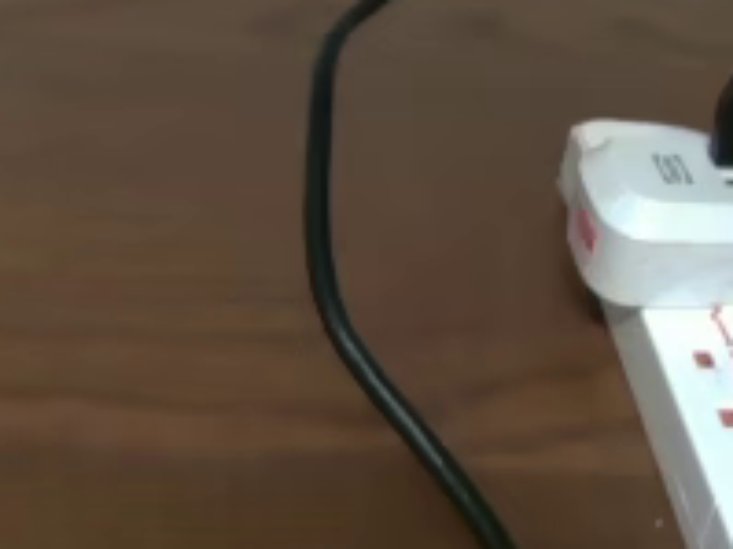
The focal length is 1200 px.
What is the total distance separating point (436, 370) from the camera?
1.196ft

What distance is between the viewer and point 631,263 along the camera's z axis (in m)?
0.348

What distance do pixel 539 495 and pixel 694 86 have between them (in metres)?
0.254

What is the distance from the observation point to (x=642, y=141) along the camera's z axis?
0.361 metres

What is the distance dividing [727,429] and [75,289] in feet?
0.654

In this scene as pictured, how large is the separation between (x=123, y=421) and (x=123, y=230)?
0.089m

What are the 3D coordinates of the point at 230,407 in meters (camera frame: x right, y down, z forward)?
(-0.039, 0.037, 0.346)

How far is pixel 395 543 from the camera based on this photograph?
31.3cm

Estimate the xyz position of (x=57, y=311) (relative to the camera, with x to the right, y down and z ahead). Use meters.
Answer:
(-0.095, 0.011, 0.371)

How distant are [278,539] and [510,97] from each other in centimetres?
24.7

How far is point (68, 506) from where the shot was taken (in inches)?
12.36

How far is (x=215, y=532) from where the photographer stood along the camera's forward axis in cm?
31.1

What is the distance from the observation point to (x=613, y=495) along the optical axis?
33.0 cm

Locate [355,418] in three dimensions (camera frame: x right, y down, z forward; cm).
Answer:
(-0.3, 4.0, 34.5)

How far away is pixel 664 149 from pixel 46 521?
203mm

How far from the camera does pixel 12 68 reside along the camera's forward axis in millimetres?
486

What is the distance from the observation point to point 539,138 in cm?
47.4
